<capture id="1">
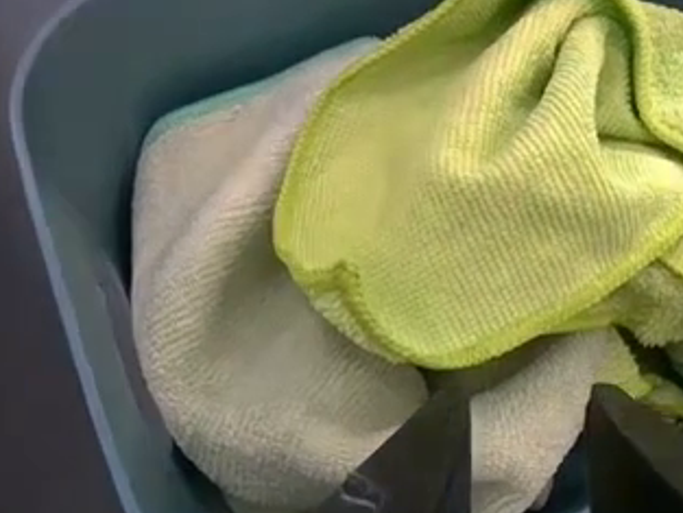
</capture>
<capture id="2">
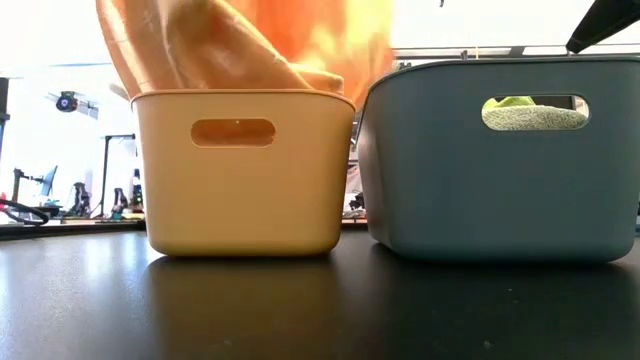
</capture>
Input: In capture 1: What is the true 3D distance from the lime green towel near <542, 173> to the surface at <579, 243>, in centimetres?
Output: 1.9cm
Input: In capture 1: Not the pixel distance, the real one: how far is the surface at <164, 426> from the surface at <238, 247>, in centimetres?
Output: 4.8cm
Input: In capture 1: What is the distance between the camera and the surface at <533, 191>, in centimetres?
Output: 15.9cm
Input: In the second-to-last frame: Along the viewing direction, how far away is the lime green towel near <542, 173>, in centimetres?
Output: 15.7cm
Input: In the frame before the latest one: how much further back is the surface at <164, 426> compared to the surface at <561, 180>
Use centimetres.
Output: 2.4cm
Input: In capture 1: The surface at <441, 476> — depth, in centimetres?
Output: 7.2cm
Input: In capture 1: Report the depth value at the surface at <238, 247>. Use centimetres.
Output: 19.4cm
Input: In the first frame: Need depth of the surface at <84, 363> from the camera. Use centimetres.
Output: 15.2cm
